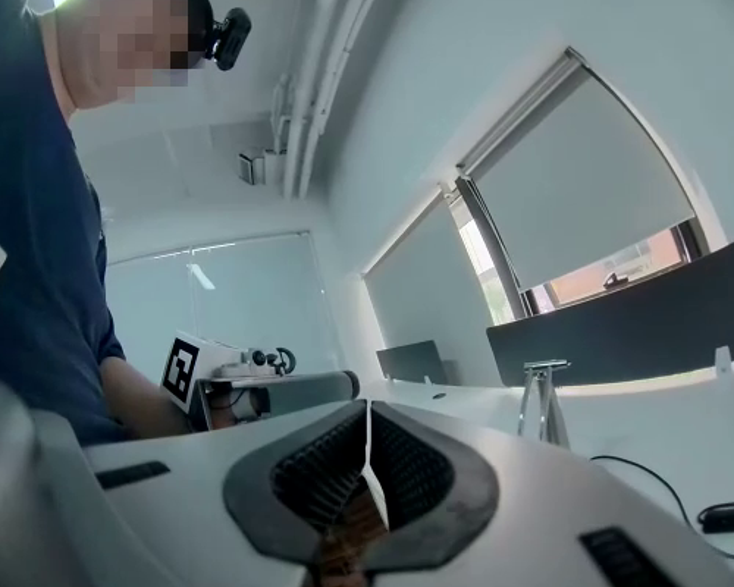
Straight-line distance, the point at <198, 229> to the lamp @ <546, 395>: 270cm.
The camera's distance to the lamp @ <546, 395> comes out to 22cm.
The point at <209, 156> and the point at <193, 377> differ in depth, and the closer of them is the point at <193, 377>.
Between the point at <442, 311> and the point at <198, 229>, the object deeper in the scene is the point at <198, 229>.
Relative to the camera, the point at <320, 190> sits at a depth of 248cm.
